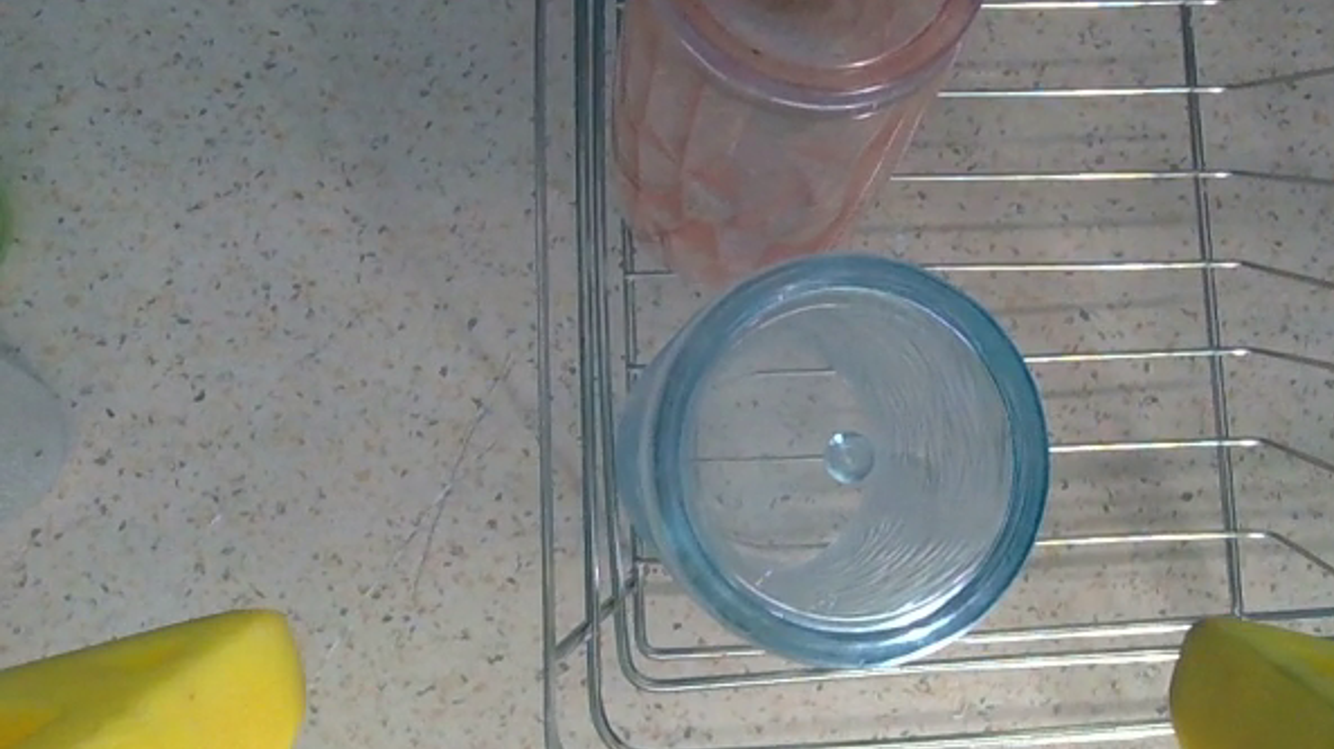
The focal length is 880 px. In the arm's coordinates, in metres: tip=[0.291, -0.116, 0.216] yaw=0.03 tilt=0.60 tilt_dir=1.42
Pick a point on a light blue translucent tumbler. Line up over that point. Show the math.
Light blue translucent tumbler: at (835, 459)
Spot straight below the gripper: (700, 596)
Gap right in the picture ≈ 0.022 m
Gap up in the picture ≈ 0.021 m
Picture right, in the arm's axes = (cos(yaw), sin(yaw)) = (cos(0.03), sin(0.03)) = (1.000, 0.030)
Picture up, in the arm's axes = (-sin(yaw), cos(yaw)) = (-0.030, 1.000)
Move = gap right × picture right + gap up × picture up = 0.022 × (1.000, 0.030) + 0.021 × (-0.030, 1.000) = (0.021, 0.022) m
Goal = tip + move = (0.291, -0.116) + (0.021, 0.022) = (0.312, -0.094) m
Length of the move = √(0.021² + 0.022²) = 0.030 m
Lined up to begin with (within 0.02 m)? 0.030 ≥ 0.02, so no
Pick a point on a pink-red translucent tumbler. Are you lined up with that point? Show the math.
Pink-red translucent tumbler: at (799, 5)
Spot straight below the gripper: (700, 596)
Gap right in the picture ≈ 0.016 m
Gap up in the picture ≈ 0.096 m
Picture right, in the arm's axes = (cos(yaw), sin(yaw)) = (cos(0.03), sin(0.03)) = (1.000, 0.030)
Picture up, in the arm's axes = (-sin(yaw), cos(yaw)) = (-0.030, 1.000)
Move = gap right × picture right + gap up × picture up = 0.016 × (1.000, 0.030) + 0.096 × (-0.030, 1.000) = (0.013, 0.096) m
Goal = tip + move = (0.291, -0.116) + (0.013, 0.096) = (0.304, -0.020) m
Length of the move = √(0.013² + 0.096²) = 0.097 m
Lined up (within 0.02 m)? 0.097 ≥ 0.02, so no
